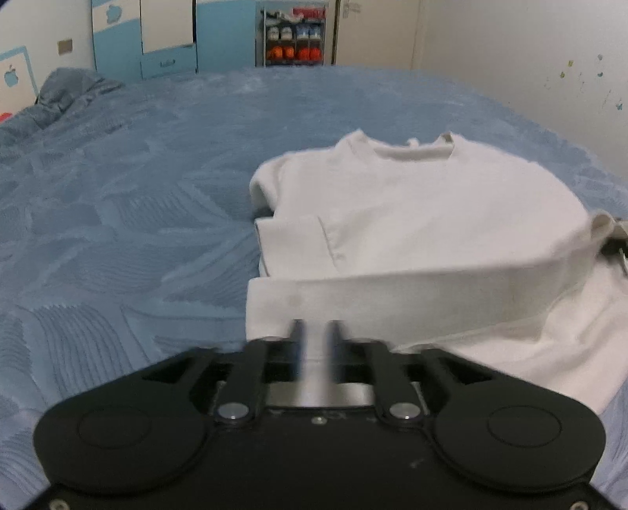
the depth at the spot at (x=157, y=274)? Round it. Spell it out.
Nine inches

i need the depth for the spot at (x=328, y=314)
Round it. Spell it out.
Six inches

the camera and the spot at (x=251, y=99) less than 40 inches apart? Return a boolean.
True

